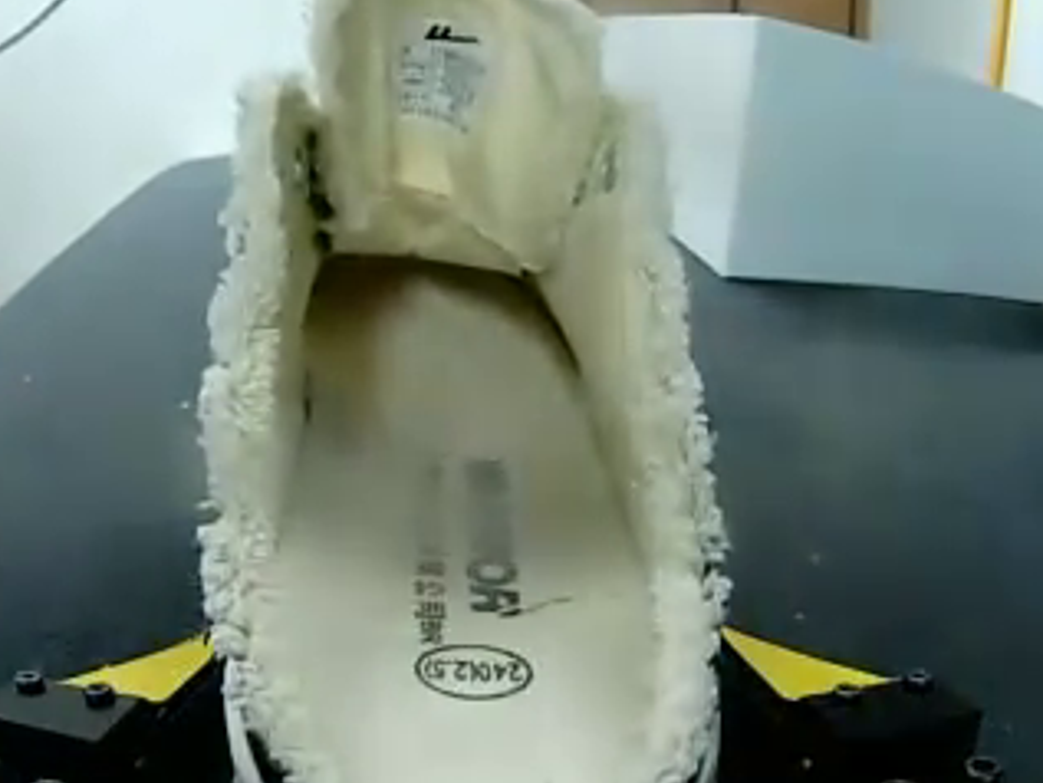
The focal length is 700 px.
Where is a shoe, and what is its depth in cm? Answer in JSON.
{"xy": [465, 537], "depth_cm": 12.7}
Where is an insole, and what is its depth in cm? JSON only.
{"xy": [458, 606], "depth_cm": 11.2}
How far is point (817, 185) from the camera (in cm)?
33.1
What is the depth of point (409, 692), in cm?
9.3
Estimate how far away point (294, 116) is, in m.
0.13
